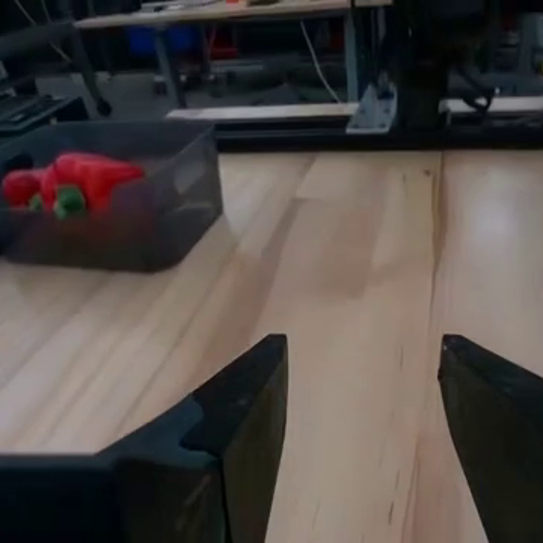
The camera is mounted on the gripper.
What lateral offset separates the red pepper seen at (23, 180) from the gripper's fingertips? Left: 10.6 inches.
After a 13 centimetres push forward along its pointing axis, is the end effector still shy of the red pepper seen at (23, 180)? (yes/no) Yes.
